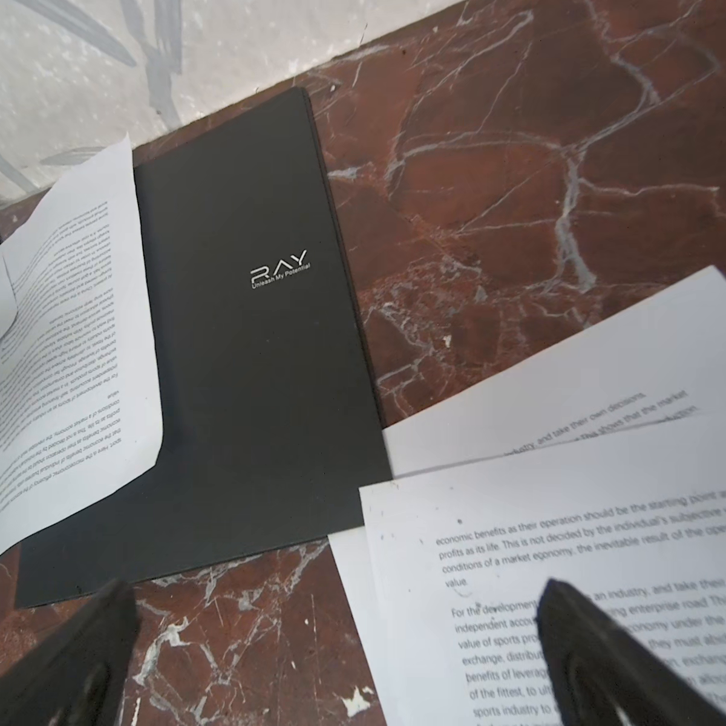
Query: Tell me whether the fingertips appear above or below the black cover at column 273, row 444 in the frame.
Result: Below
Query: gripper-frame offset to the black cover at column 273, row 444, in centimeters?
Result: Left by 3.1 cm, down by 5.4 cm and forward by 12.7 cm
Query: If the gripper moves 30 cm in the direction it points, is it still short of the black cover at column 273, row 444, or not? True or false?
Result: False
